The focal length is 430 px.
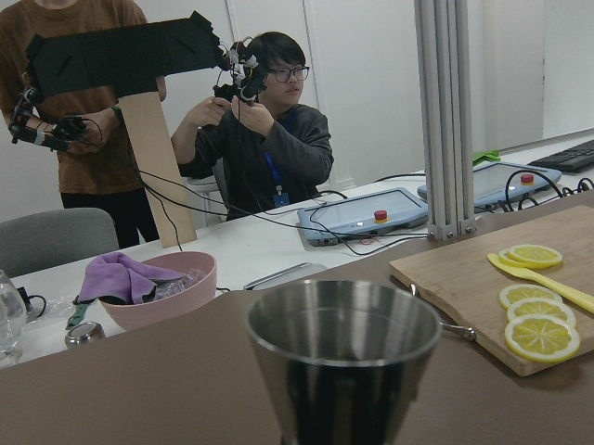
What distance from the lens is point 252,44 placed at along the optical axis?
1.240 metres

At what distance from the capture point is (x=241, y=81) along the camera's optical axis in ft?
3.774

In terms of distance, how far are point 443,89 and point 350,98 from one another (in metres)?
2.101

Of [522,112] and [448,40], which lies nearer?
[448,40]

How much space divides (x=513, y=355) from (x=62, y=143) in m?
1.250

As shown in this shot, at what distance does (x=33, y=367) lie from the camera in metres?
0.517

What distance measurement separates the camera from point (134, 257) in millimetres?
1123

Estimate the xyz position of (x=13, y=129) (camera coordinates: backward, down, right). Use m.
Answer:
(-1.107, -0.247, -0.731)

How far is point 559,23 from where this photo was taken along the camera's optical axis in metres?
2.114

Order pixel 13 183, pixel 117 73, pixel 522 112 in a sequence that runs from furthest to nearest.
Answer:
pixel 522 112 → pixel 13 183 → pixel 117 73

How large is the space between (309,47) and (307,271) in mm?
1961

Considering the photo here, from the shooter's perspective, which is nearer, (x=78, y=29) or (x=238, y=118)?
(x=238, y=118)

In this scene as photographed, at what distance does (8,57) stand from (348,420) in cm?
155.7

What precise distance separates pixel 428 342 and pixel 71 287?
3.289 ft

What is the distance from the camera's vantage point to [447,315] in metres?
0.469

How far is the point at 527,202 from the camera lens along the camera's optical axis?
40.00 inches

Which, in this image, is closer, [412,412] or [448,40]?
[412,412]

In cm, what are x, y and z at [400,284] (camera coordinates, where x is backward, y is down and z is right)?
(-55.3, 7.6, 13.2)

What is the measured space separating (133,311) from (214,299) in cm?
14.2

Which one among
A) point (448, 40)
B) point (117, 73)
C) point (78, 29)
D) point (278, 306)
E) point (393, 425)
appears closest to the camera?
point (393, 425)

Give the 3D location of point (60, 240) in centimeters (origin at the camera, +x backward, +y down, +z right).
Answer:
(-119.1, 4.3, -65.4)

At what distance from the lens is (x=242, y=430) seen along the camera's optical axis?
14.58 inches

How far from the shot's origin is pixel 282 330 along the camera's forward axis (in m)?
0.212
